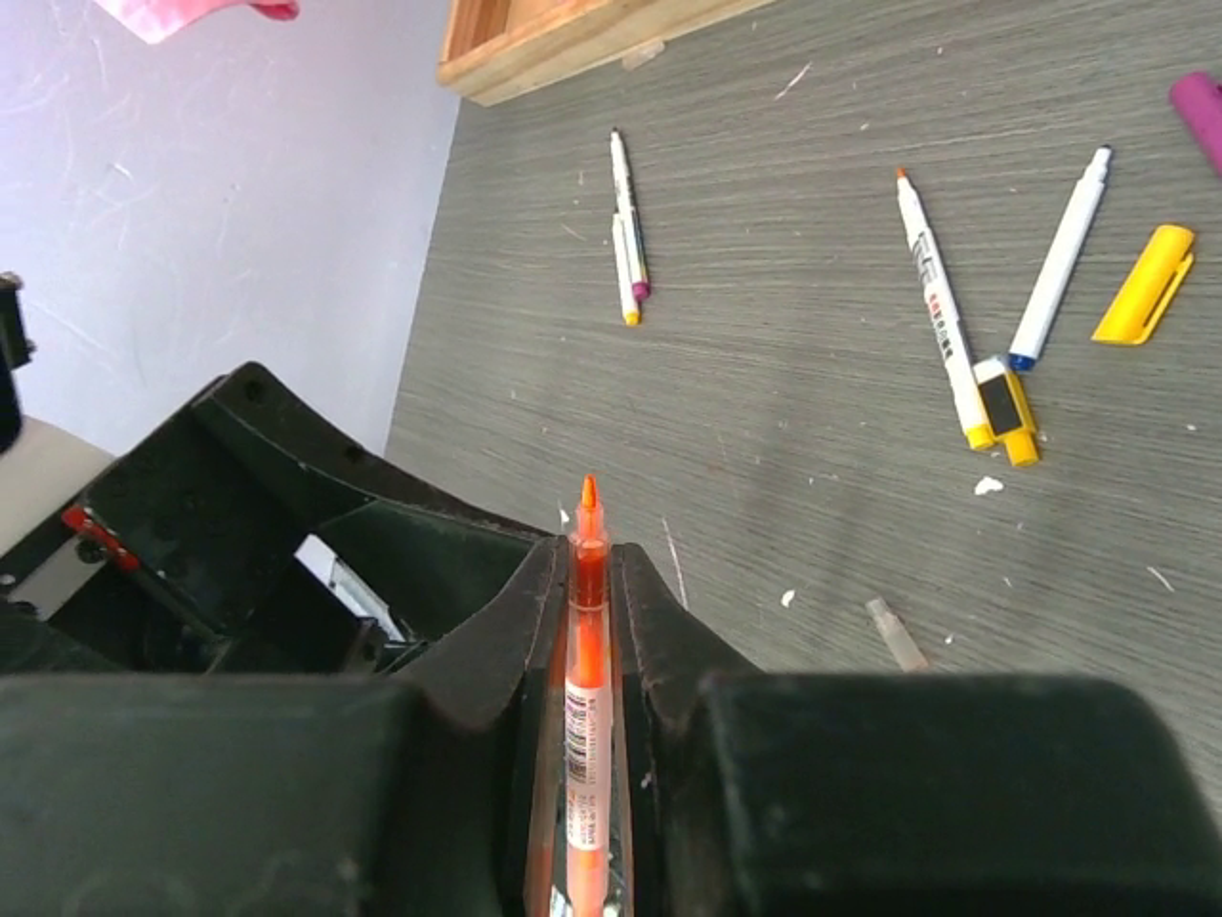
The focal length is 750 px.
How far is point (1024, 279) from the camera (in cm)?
29.2
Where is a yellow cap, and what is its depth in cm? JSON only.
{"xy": [1165, 262], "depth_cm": 24.8}
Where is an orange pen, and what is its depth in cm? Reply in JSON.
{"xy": [587, 669], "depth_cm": 15.2}
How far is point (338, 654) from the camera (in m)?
0.220
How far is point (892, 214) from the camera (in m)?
0.340
